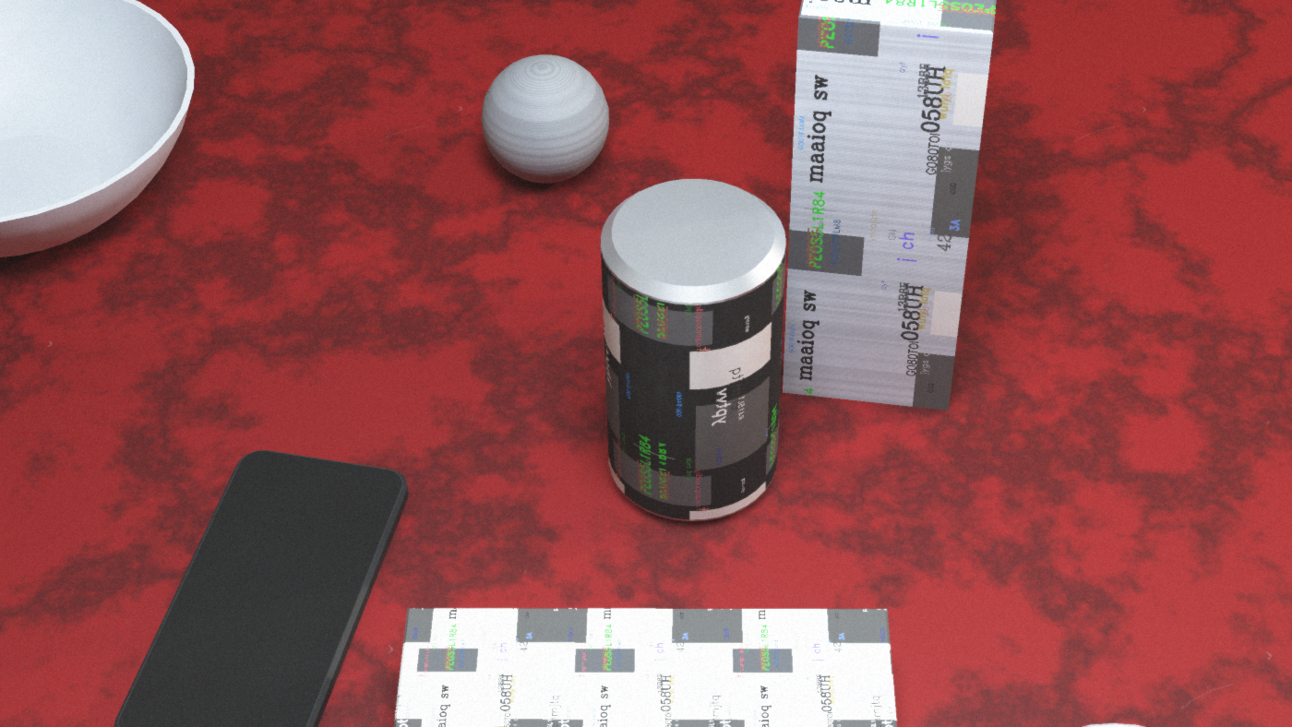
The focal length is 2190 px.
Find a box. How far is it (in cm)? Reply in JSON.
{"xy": [882, 195], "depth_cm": 80.9}
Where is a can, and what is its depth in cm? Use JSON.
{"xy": [693, 347], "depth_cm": 77.1}
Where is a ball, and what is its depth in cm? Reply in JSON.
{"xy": [544, 118], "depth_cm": 94.6}
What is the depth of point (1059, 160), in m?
0.99
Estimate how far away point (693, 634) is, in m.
0.76
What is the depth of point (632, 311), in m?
0.77
